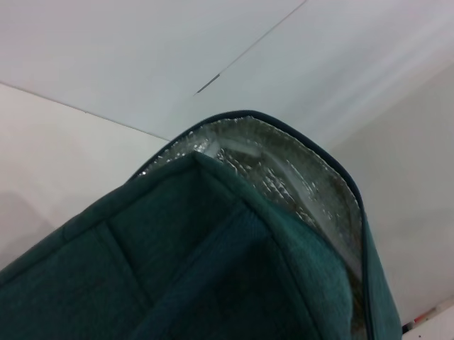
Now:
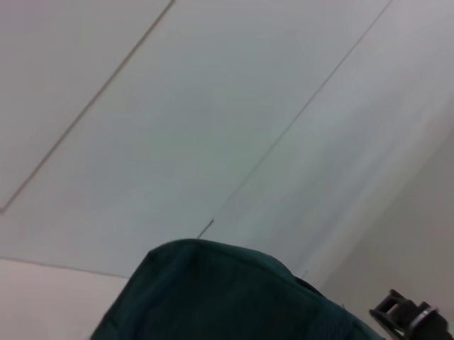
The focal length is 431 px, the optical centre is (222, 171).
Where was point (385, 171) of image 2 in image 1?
[419, 59]
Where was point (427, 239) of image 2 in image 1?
[431, 142]
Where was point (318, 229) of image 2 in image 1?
[328, 109]
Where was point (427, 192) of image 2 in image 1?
[450, 92]
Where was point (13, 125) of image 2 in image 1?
out of view
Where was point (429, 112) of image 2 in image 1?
out of view
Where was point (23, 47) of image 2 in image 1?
out of view
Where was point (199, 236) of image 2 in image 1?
[199, 90]
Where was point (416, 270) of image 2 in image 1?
[409, 169]
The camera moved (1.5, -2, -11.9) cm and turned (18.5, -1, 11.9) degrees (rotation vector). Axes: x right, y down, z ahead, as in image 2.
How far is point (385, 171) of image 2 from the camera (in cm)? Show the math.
In image 1: (419, 59)
Lens distortion: small
Without the rotation = (419, 59) rotated by (-18.5, 1, -11.9) degrees = (407, 162)
Disparity in x = 407 − 385 = 22 px
Pixels from centre = 407 − 222 = 185 px
Depth = (focal length × move right − pixels from centre × move ahead) / disparity = (431 × 1.5 − 185 × (-11.9)) / 22 = (646.5 − (-2201.5)) / 22 = 2848 / 22 = 129.5 cm
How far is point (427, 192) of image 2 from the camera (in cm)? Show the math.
In image 1: (450, 92)
Lens distortion: small
Without the rotation = (450, 92) rotated by (-18.5, 1, -11.9) degrees = (448, 186)
Disparity in x = 448 − 427 = 21 px
Pixels from centre = 448 − 222 = 226 px
Depth = (focal length × move right − pixels from centre × move ahead) / disparity = (431 × 1.5 − 226 × (-11.9)) / 21 = (646.5 − (-2689.4)) / 21 = 3335.9 / 21 = 158.9 cm
